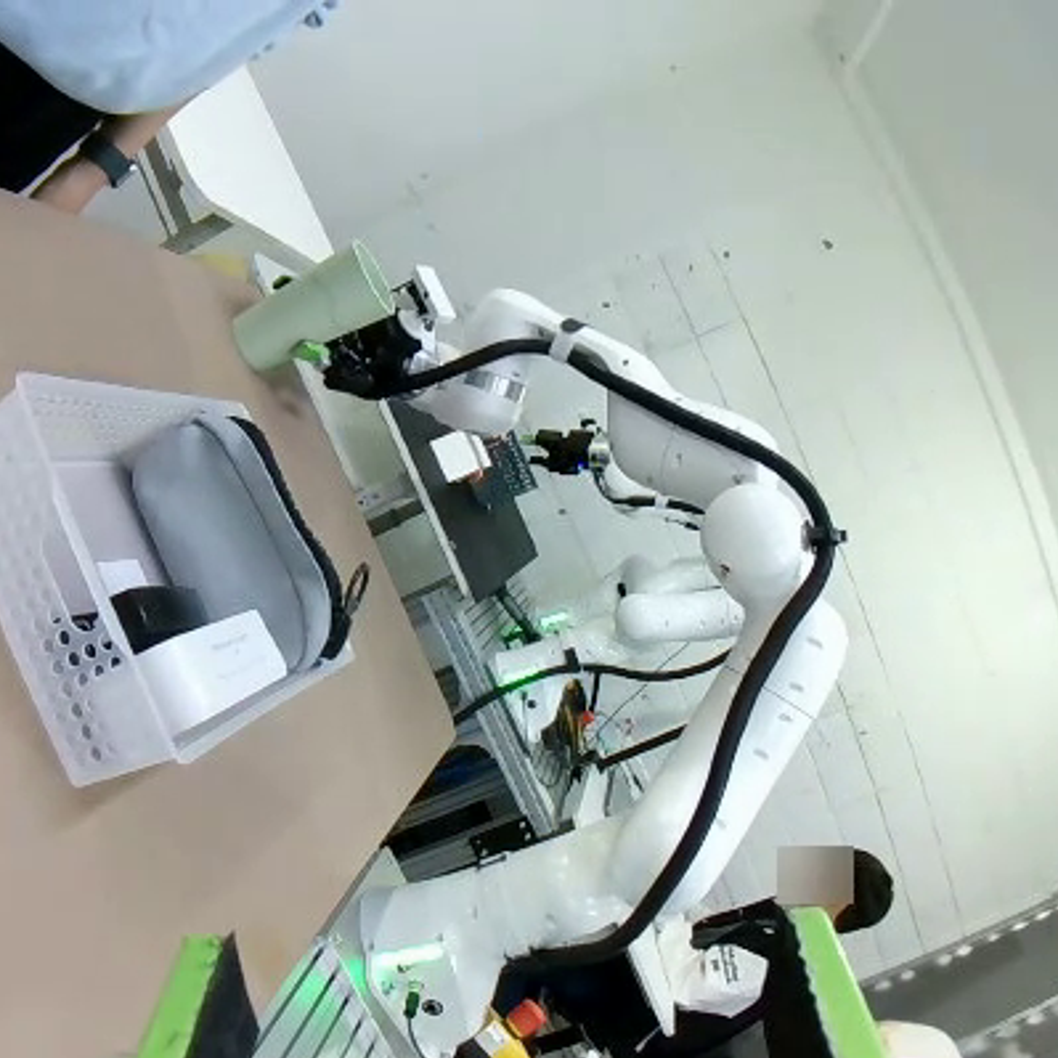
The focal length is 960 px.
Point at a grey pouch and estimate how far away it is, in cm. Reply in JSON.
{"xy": [232, 536], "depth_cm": 64.1}
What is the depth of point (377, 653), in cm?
100.8
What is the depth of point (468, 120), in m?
3.039
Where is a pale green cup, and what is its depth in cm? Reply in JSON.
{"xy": [343, 293], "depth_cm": 95.5}
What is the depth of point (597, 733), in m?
2.955
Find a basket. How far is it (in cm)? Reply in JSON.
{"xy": [38, 478], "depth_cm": 44.0}
